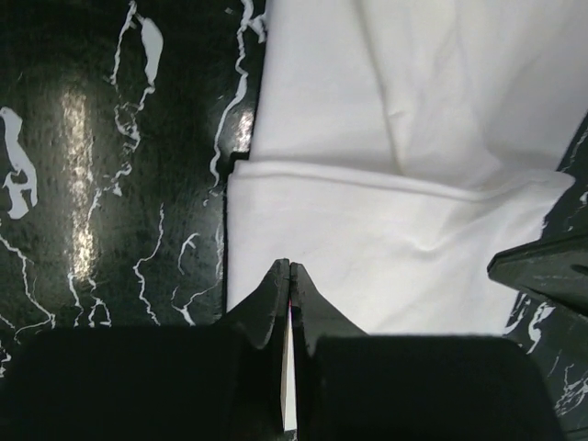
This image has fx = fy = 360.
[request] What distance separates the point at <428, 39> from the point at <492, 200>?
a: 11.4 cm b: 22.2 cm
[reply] a
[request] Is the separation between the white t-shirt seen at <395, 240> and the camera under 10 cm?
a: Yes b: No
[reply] b
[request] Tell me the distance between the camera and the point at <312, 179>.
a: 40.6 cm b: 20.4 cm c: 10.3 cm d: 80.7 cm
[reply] b
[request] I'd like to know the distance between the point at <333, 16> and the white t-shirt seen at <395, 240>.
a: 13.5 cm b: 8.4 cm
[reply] a
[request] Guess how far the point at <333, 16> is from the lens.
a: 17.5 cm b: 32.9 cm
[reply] a
